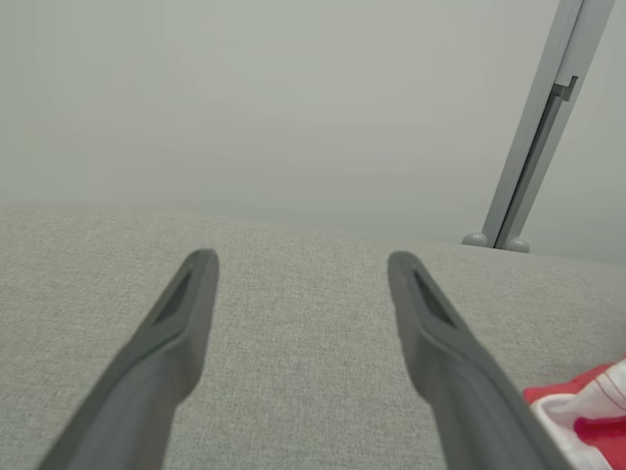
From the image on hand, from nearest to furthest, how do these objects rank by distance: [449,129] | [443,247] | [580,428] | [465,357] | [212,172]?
1. [465,357]
2. [580,428]
3. [443,247]
4. [449,129]
5. [212,172]

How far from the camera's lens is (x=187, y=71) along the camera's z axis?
0.667 meters

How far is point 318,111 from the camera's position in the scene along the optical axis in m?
0.675

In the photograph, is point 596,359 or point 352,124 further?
point 352,124

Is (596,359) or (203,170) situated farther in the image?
(203,170)

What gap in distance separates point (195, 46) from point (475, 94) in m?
0.412

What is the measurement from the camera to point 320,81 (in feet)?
2.149

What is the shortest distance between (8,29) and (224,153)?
0.370 metres

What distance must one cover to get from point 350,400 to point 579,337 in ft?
0.613

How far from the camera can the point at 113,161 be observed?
75.1 cm

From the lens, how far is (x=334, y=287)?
0.348 meters

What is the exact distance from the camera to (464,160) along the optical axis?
689 mm

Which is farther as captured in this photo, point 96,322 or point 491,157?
point 491,157

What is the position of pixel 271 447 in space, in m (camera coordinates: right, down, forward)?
(-0.021, 0.105, 0.220)

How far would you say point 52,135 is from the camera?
73.8cm

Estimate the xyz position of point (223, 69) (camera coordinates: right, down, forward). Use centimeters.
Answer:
(-13.2, -24.5, 66.0)

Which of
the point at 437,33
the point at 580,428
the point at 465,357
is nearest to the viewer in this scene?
the point at 465,357

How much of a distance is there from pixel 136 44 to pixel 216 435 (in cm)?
61.4

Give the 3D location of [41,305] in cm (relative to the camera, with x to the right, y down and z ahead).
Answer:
(-18.2, 4.7, 29.7)

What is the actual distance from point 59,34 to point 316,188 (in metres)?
0.452

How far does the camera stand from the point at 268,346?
28.1 centimetres

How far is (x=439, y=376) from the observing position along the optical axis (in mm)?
78

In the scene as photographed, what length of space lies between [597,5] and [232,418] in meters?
0.671
